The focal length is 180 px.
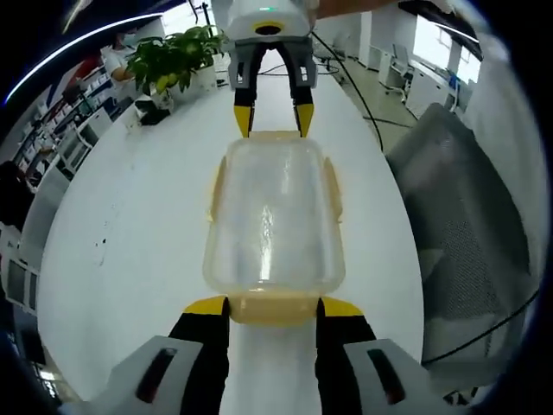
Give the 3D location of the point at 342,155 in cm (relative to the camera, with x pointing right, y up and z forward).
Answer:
(13.1, 11.2, 31.9)

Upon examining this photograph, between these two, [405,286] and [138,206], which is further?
[138,206]

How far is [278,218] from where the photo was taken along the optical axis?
15.3cm

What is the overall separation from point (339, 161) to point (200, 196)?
0.254 metres

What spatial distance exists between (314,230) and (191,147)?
0.354 metres

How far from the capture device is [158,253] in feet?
0.808

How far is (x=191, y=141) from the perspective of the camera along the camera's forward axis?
38.2 cm

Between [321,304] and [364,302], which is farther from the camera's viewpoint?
[364,302]

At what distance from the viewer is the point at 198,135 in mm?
392

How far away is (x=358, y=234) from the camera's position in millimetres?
240

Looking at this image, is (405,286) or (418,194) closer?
(405,286)

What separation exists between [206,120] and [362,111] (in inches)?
81.30

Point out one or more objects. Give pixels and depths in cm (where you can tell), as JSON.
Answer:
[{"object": "white bench", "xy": [130, 242], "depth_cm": 26.0}, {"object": "grey chair", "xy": [467, 233]}, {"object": "potted plant", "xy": [173, 54]}]

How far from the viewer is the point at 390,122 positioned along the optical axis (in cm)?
165.9

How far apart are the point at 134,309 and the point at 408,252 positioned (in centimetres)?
43.8

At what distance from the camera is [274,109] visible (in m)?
0.421

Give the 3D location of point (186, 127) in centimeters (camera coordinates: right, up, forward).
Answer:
(-24.2, 23.9, 42.4)

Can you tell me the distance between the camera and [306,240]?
144mm
